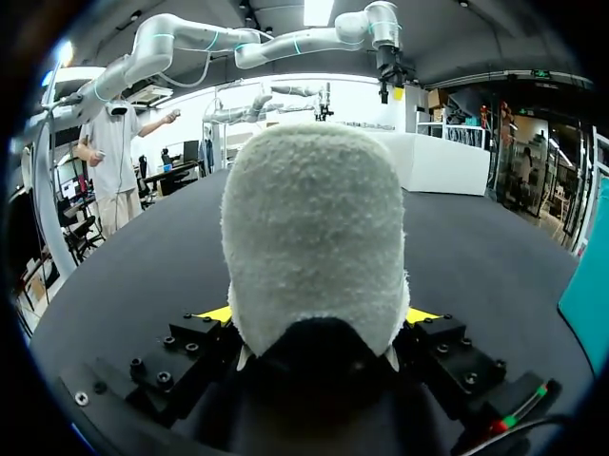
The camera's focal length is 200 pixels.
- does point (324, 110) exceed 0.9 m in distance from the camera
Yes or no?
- yes
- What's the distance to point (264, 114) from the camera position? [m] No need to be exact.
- 1.8 m
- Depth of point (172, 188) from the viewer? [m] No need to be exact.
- 3.2 m
